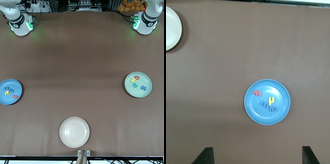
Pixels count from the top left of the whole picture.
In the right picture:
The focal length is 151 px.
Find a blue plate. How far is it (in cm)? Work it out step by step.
Location: (259, 114)
Edges: (244, 102), (290, 102)
Span in the image = 290 − 244 = 46 px
Physical span ≈ 19.8 cm
Depth = focal length × physical span / span in the image = 151 × 19.8 / 46 = 65.0 cm
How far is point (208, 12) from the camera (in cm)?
66.4
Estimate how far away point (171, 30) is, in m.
0.67
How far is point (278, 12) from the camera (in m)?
0.66
